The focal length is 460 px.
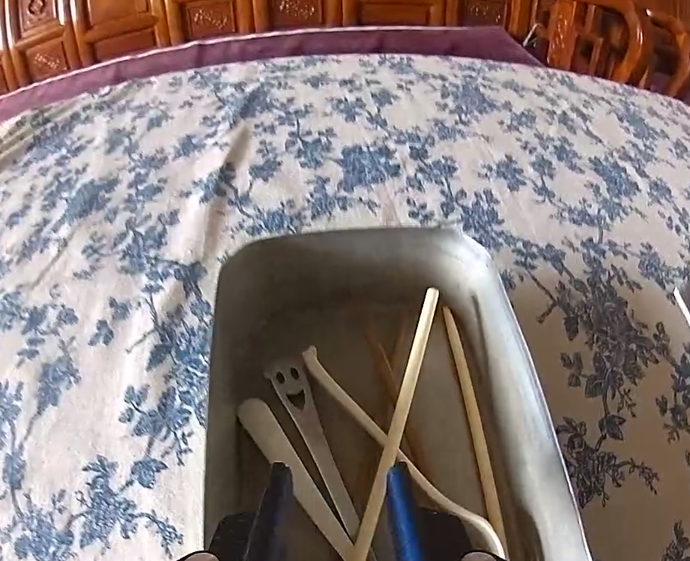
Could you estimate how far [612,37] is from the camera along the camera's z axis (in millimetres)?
691

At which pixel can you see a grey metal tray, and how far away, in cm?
(537, 392), 15.5 cm

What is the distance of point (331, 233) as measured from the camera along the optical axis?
0.216 metres

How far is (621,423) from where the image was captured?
7.90 inches

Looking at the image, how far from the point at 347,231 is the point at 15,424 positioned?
0.208 meters

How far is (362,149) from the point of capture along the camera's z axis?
14.65 inches

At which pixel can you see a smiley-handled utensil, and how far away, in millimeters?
(294, 392), 205 millimeters

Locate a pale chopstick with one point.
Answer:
[384,465]

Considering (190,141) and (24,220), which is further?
(190,141)

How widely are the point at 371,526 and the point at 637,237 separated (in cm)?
29.6

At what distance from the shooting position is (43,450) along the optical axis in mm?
188

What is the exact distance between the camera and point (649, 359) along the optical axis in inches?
9.02

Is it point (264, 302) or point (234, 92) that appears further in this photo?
point (234, 92)

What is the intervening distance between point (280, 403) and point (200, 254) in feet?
0.405

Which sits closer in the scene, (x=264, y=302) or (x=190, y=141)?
(x=264, y=302)

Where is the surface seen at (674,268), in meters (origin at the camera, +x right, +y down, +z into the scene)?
(0.250, -0.021, 0.288)

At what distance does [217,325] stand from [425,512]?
0.387 ft

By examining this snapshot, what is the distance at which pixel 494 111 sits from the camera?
1.447 feet

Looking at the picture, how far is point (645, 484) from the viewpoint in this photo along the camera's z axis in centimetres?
17.7

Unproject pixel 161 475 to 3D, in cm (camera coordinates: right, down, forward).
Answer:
(-8.4, 8.6, 18.3)
